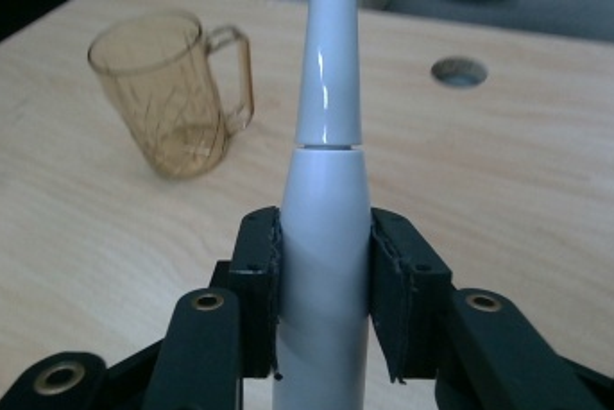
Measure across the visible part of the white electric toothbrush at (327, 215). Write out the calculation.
Actual size: about 2.0 cm
Opposite edges: (281, 213), (369, 217)
Size in the image = sqrt((369 - 281)^2 + (217 - 213)^2) = 88 px
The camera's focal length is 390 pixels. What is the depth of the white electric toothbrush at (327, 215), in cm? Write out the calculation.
Depth = focal length * actual size / size in the image = 390 * 2.0 / 88 = 8.9 cm
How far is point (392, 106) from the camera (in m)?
0.340
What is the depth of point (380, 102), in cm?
34.4
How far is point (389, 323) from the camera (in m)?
0.082
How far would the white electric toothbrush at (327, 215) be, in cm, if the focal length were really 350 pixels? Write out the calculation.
Depth = focal length * actual size / size in the image = 350 * 2.0 / 88 = 8.0 cm
